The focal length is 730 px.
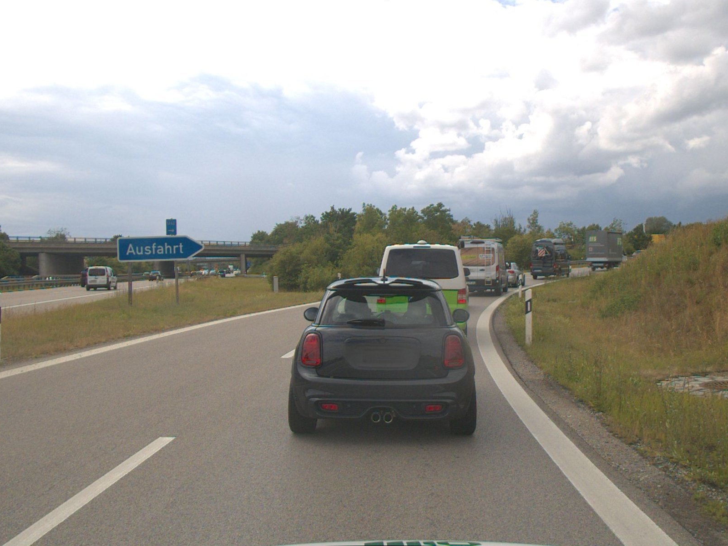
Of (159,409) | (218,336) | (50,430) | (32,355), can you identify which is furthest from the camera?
(218,336)

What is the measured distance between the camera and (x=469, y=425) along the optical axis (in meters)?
6.49

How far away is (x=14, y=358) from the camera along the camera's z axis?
1201cm

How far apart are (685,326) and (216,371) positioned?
407 inches

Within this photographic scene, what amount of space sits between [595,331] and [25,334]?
45.9 ft

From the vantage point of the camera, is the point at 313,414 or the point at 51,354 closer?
the point at 313,414

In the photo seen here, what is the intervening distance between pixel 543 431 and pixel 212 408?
355 cm

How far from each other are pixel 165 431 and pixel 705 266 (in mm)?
15953

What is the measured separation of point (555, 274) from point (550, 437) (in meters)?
42.3

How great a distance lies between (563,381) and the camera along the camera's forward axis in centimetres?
1018

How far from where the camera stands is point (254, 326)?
1881 cm

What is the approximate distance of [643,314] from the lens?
64.6 feet

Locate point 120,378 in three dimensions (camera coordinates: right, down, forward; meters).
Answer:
(-3.35, 1.39, 10.21)

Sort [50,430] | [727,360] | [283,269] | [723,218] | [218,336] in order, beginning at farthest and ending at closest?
[283,269] > [723,218] > [218,336] > [727,360] > [50,430]

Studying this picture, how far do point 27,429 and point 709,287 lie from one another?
15276 millimetres

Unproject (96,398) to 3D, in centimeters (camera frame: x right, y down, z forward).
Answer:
(-316, 141, 878)

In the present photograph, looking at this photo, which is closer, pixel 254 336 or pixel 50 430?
pixel 50 430

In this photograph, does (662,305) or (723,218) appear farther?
(723,218)

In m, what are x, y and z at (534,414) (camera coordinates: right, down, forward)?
(1.79, 1.42, 7.69)

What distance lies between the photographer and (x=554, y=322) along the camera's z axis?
19.5 meters

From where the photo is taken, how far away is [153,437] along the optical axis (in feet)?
22.4

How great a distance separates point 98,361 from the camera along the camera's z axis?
39.2 ft

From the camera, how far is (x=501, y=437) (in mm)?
6644
